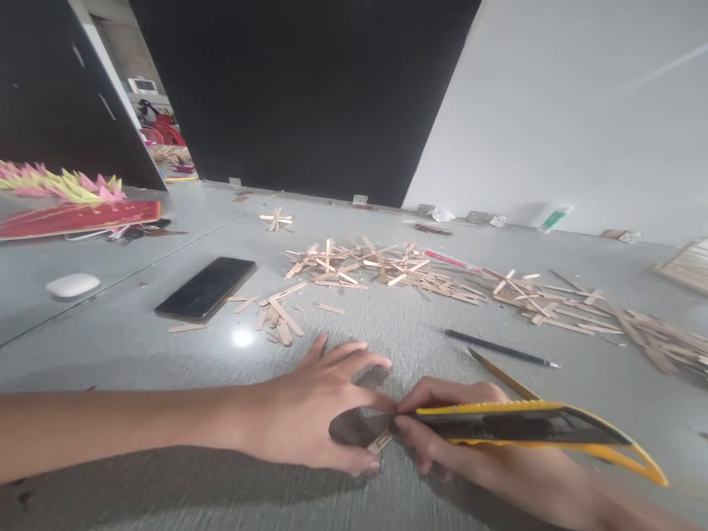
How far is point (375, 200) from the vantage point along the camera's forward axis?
30.93 inches

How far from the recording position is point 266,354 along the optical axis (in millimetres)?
270

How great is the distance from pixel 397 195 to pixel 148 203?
731 millimetres

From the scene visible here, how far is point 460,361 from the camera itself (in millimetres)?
309

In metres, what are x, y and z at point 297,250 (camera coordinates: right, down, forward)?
(-0.120, -0.041, 0.467)

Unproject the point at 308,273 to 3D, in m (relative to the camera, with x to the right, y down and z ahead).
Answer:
(-0.085, 0.019, 0.419)

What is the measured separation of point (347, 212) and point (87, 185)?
0.780 meters

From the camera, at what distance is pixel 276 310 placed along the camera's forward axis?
331 millimetres

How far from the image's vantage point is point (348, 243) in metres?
0.526

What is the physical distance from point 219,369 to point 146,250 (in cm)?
36.6

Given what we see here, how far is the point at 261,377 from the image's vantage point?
249 mm

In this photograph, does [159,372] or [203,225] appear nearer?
[159,372]

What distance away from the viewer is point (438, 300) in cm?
40.4

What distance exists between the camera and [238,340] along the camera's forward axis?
279 mm

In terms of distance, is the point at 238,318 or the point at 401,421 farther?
the point at 238,318

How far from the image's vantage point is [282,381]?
7.64 inches

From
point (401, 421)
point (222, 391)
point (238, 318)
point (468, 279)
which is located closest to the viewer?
point (222, 391)

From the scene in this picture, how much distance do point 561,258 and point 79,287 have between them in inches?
37.36

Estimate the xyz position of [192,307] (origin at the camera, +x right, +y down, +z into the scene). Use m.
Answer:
(-0.230, 0.080, 0.304)

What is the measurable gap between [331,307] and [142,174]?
823 millimetres

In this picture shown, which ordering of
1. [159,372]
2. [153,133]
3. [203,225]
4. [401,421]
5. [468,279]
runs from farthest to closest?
1. [153,133]
2. [203,225]
3. [468,279]
4. [159,372]
5. [401,421]

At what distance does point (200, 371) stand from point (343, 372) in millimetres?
162
